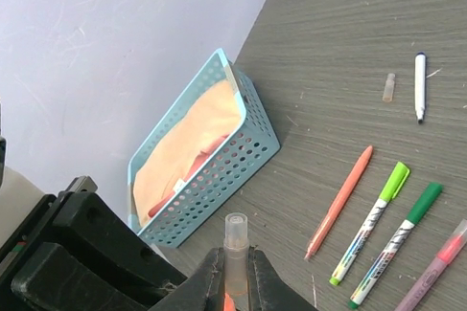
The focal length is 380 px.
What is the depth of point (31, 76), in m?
0.63
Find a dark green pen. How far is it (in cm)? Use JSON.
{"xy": [398, 243], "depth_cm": 35.0}
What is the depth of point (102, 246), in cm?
16.7
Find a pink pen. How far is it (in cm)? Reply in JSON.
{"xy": [436, 268], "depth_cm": 31.3}
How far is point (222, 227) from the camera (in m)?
0.58
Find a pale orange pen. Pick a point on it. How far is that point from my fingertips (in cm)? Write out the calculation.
Where the fingertips would meet: at (233, 254), depth: about 14.9 cm
Pale orange pen: at (340, 200), depth: about 41.5 cm
Forward = object depth - fingertip depth = 41.5 - 14.9 = 26.6 cm
Right of the fingertips: about 11.4 cm
Down from the fingertips: about -2.8 cm
Total distance = sqrt(forward^2 + right^2 + down^2) = sqrt(26.6^2 + 11.4^2 + (-2.8)^2) = 29.1 cm
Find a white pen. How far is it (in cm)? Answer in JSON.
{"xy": [419, 84], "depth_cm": 38.9}
